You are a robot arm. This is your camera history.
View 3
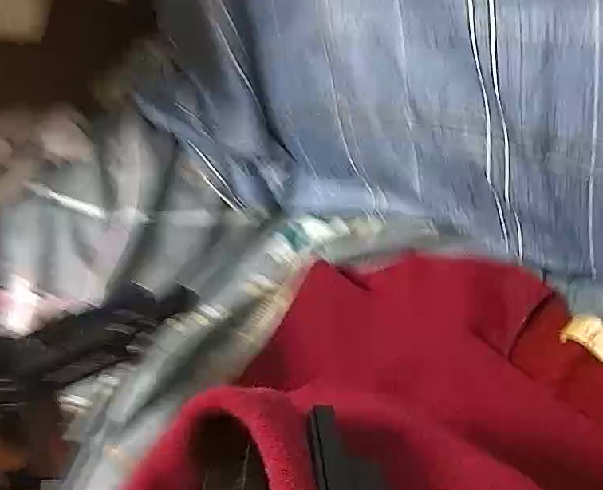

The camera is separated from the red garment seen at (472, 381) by 27.4 cm.
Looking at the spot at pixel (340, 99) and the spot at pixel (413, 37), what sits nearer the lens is the spot at pixel (413, 37).
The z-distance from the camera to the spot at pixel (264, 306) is 40.3 cm.
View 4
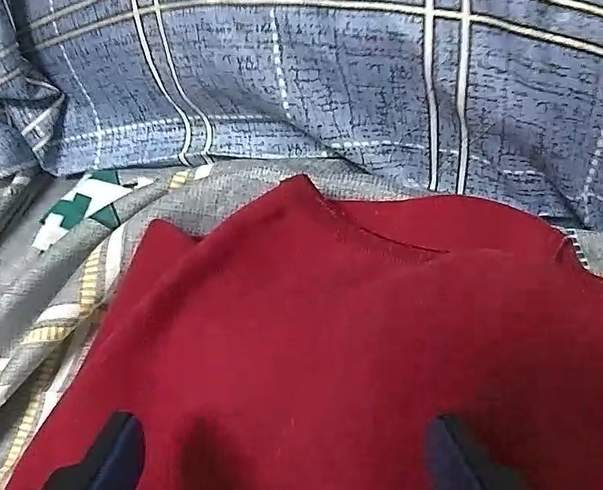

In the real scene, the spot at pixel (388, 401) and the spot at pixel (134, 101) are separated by 21.5 cm, point to point.
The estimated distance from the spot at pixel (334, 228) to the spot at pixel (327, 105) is 6.7 cm.
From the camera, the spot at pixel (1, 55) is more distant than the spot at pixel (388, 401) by 10.0 cm.
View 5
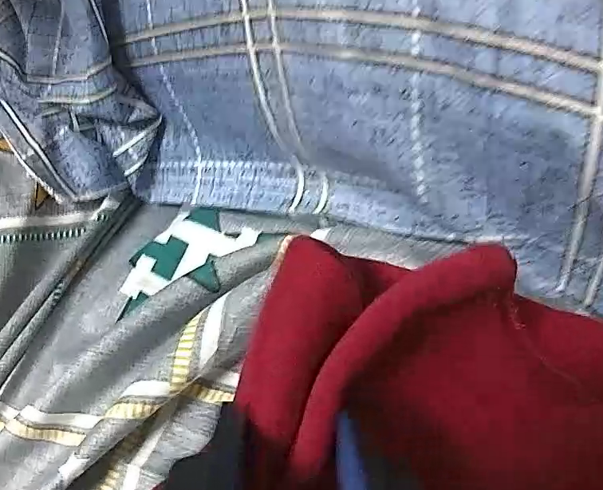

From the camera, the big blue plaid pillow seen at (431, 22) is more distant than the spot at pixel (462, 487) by 3.0 cm.
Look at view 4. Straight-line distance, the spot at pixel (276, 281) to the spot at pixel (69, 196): 16.2 cm.
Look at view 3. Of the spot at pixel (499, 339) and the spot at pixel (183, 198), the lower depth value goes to the spot at pixel (499, 339).
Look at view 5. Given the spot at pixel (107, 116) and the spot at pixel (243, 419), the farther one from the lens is the spot at pixel (107, 116).
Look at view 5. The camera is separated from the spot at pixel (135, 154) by 27.0 cm.
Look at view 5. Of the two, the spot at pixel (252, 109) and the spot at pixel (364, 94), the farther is the spot at pixel (252, 109).
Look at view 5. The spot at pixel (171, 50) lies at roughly 22.5 cm from the camera.
